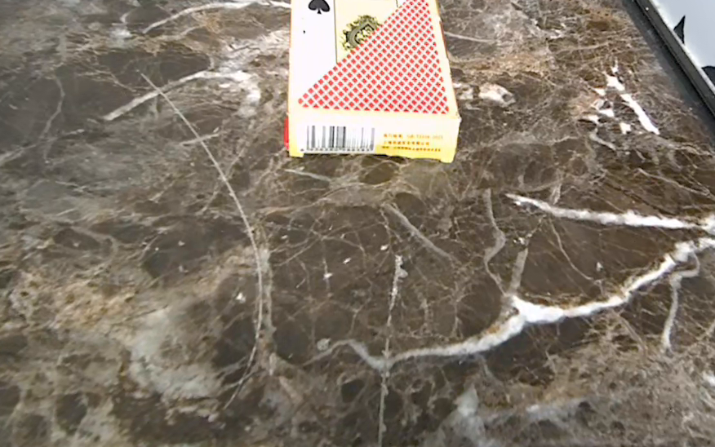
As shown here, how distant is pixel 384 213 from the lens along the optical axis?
203mm

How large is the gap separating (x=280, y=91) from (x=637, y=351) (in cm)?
16.6

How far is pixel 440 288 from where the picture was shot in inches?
7.48

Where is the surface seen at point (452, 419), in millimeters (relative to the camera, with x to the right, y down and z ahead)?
(30, 54, 168)

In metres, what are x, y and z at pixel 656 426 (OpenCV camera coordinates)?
(0.096, 0.060, 0.168)

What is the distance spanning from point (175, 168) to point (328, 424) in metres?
0.101

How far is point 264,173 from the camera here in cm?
21.0

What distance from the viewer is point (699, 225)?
211mm

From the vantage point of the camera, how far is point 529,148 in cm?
22.7

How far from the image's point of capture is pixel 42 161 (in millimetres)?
206

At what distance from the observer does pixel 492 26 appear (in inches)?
10.58

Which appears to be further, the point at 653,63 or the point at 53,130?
the point at 653,63

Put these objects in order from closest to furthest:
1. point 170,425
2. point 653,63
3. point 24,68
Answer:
point 170,425, point 24,68, point 653,63

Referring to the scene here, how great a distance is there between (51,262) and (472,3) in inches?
8.45

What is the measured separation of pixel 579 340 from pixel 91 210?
16.8cm

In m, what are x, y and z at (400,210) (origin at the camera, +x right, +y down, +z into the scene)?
(0.018, -0.005, 0.204)

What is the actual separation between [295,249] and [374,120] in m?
0.052

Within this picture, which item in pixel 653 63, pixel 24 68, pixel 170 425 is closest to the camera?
pixel 170 425

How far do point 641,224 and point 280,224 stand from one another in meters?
0.142

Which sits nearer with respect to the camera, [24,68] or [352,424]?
[352,424]

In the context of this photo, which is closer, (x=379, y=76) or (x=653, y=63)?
(x=379, y=76)

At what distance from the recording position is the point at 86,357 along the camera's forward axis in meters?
0.173

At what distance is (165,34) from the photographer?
0.802 ft
